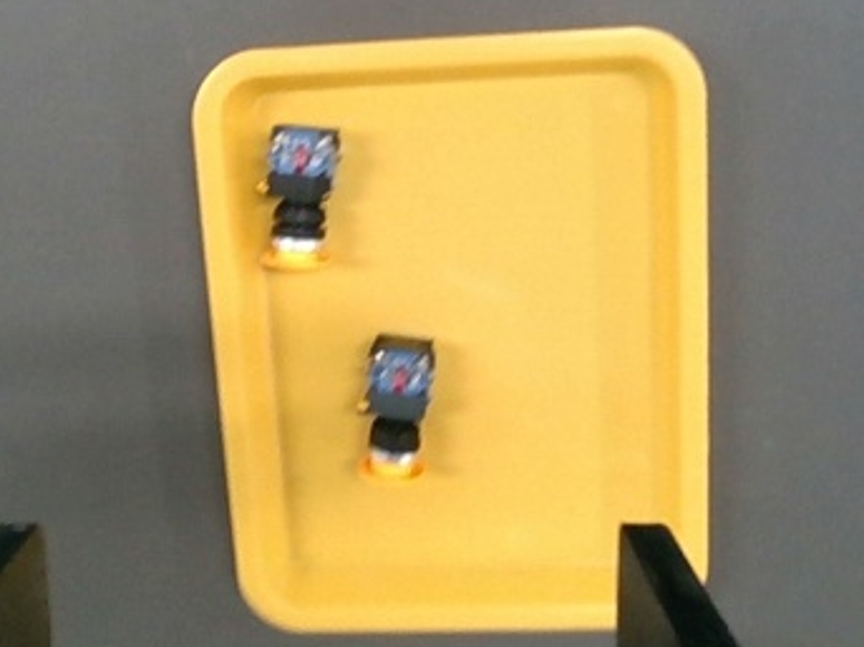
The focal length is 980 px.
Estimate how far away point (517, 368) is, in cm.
55.6
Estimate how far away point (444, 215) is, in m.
0.543
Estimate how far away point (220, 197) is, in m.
0.524
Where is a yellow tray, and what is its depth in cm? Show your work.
Pixel: (517, 200)
Edges: (445, 38), (478, 629)
Span in the image = √((478 - 445)² + (629 - 38)²) = 592 px
True span ≈ 33.3 cm
Depth = focal length · true span / span in the image = 980 · 33.3 / 592 = 55.1 cm
